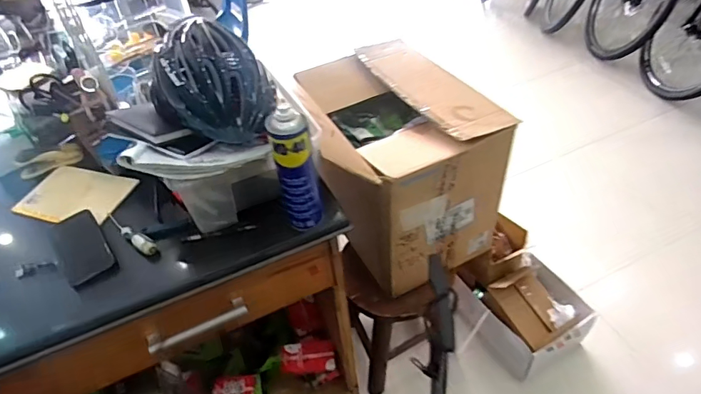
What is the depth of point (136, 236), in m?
0.85
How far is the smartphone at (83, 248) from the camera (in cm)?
85.6
